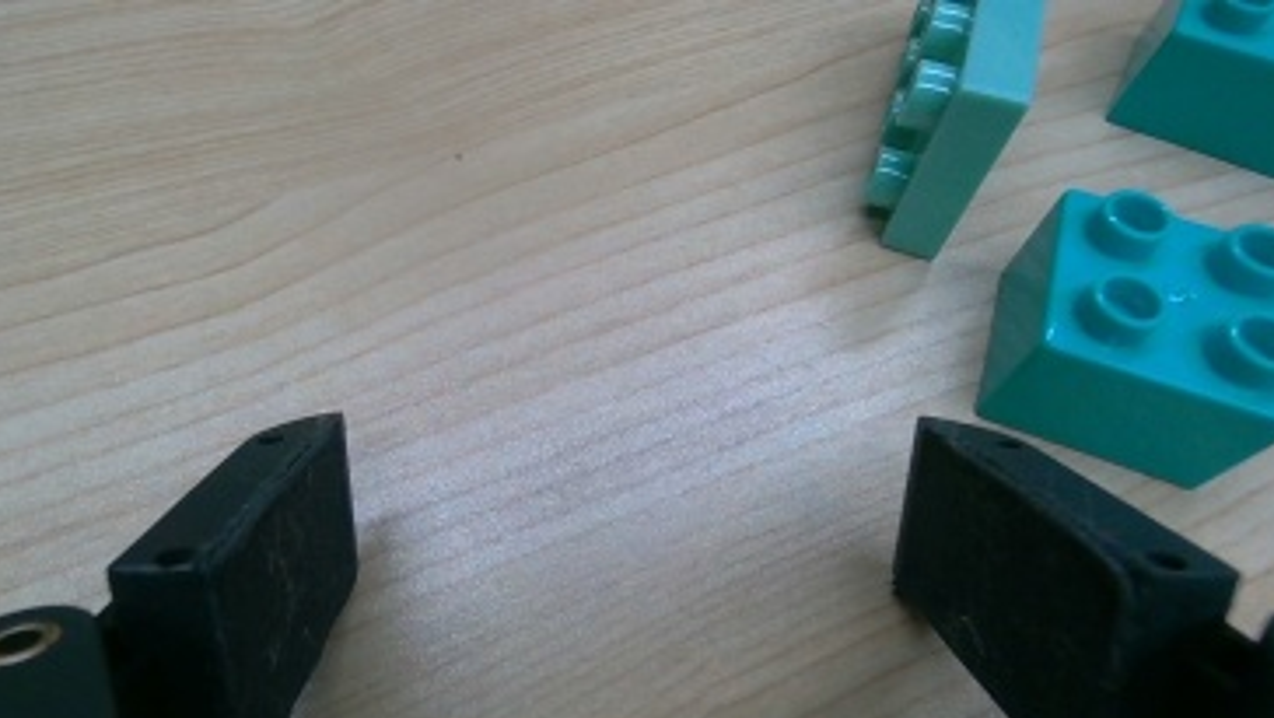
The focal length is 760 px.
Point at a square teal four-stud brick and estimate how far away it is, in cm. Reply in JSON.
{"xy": [1142, 330], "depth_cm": 9.7}
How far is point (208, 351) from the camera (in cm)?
12.1
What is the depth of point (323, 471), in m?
0.077
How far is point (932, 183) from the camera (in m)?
0.118
